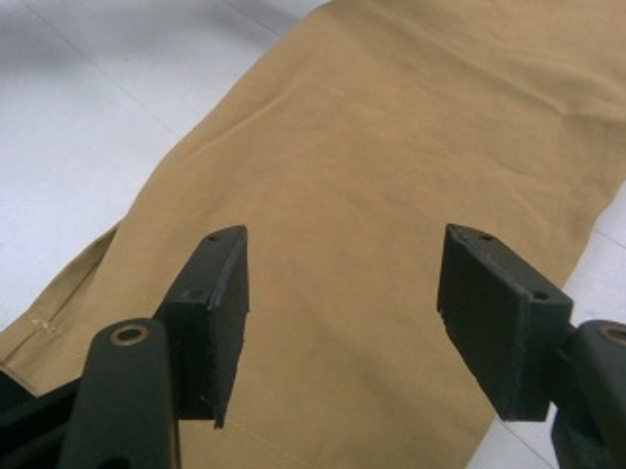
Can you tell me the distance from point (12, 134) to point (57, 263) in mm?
90

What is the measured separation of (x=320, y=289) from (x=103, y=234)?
0.096 meters

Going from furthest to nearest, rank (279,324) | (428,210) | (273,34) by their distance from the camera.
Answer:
(273,34)
(428,210)
(279,324)

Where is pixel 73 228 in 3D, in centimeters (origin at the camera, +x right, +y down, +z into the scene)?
(-10.7, -0.3, 18.8)

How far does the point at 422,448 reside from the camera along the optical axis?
14.1 cm

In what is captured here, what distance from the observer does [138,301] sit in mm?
168

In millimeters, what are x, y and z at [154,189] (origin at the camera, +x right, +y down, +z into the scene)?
(-74, -21, 196)

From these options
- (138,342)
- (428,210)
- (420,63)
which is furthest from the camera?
(420,63)

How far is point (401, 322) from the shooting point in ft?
0.532

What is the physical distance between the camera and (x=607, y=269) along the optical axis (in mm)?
173

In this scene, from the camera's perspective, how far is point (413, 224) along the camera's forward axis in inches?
7.16

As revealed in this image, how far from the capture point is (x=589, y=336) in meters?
0.065

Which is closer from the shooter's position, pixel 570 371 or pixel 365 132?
pixel 570 371

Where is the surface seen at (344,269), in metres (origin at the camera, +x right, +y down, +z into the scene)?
(0.013, 0.014, 0.173)

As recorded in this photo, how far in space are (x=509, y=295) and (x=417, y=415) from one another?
8.8 centimetres

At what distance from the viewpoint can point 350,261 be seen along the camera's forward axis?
175 mm

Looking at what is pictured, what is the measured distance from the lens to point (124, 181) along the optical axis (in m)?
0.202

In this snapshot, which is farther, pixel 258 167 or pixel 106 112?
pixel 106 112

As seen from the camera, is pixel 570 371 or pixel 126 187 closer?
pixel 570 371

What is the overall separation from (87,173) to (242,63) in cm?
10.5

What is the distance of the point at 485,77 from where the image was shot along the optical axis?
8.82 inches

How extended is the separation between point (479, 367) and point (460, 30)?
220 mm

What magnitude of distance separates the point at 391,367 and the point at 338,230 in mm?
59
